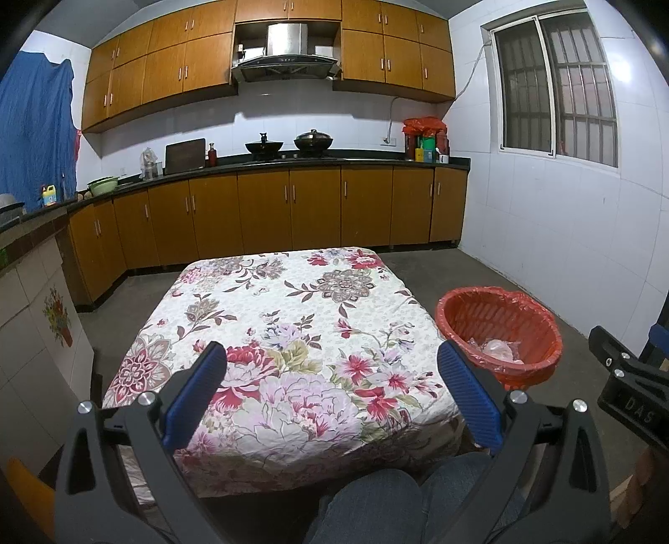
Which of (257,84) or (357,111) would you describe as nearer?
(257,84)

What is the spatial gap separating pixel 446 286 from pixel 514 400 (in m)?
1.722

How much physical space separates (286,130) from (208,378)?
2.425 meters

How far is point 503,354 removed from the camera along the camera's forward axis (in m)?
0.467

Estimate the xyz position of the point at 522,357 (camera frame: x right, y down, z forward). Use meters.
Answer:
(0.432, 0.193, 0.442)

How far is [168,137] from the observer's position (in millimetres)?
1828

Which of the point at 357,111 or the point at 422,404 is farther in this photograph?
the point at 357,111

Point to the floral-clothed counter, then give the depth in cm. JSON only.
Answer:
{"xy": [268, 301], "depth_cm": 50.9}

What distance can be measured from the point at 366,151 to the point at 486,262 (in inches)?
59.50

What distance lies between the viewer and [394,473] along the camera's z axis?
265 millimetres

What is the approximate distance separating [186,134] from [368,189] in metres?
1.782

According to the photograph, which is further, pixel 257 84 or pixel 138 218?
pixel 257 84

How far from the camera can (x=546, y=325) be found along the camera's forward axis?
0.397m

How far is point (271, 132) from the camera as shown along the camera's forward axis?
6.725 ft

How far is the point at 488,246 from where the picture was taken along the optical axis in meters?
1.872

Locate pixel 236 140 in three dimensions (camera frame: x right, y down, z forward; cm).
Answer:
(-88.4, -121.1, 201.3)

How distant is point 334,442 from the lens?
24.7cm

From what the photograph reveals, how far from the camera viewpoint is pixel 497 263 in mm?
1778
